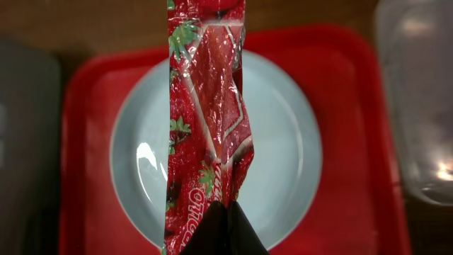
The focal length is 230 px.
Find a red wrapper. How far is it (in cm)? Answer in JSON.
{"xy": [211, 146], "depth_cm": 9.9}
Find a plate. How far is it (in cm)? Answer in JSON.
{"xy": [277, 192], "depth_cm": 19.4}
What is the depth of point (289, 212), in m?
0.19
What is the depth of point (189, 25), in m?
0.10
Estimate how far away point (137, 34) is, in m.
0.25
